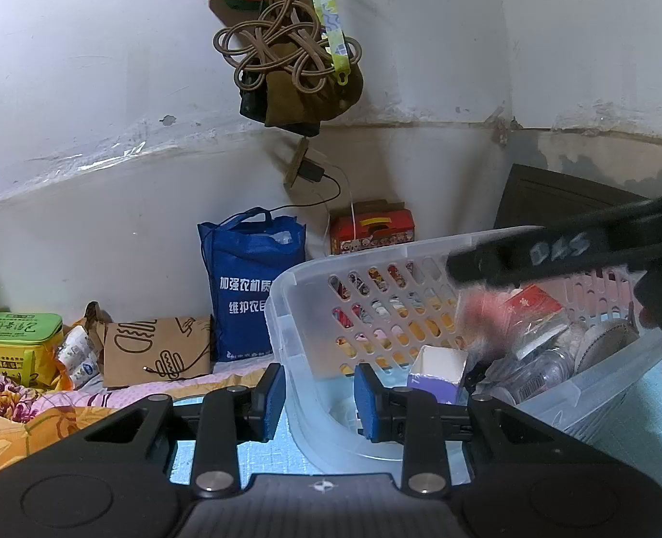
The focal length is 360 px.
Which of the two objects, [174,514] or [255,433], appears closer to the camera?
[174,514]

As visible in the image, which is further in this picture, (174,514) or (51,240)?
(51,240)

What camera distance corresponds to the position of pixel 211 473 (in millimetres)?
60

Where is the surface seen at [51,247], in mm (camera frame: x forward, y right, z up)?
(745, -739, 73)

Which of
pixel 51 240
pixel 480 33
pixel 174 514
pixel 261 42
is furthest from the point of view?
pixel 480 33

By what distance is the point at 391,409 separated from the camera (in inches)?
3.95

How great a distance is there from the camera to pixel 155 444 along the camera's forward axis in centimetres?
6.8

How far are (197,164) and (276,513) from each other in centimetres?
92.4

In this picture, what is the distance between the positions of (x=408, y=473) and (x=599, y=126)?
1.276 m

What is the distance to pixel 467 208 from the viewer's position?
49.10 inches

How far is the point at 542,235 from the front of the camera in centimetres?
12.6

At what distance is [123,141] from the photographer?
2.490 ft

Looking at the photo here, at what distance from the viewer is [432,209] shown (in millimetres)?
1195

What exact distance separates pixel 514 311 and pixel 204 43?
0.919 metres

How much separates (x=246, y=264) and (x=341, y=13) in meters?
0.776

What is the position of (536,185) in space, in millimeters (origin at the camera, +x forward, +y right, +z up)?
(1126, 737, 309)

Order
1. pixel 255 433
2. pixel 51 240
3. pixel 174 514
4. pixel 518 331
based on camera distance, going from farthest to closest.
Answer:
pixel 51 240 → pixel 518 331 → pixel 255 433 → pixel 174 514

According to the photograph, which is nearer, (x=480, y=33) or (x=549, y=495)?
(x=549, y=495)

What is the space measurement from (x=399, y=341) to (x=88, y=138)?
0.879 meters

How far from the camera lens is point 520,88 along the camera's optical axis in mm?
1122

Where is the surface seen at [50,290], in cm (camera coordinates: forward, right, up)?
(77.3, -77.1, -4.5)

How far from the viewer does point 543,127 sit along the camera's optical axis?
1083 mm

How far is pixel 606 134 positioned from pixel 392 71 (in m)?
0.721
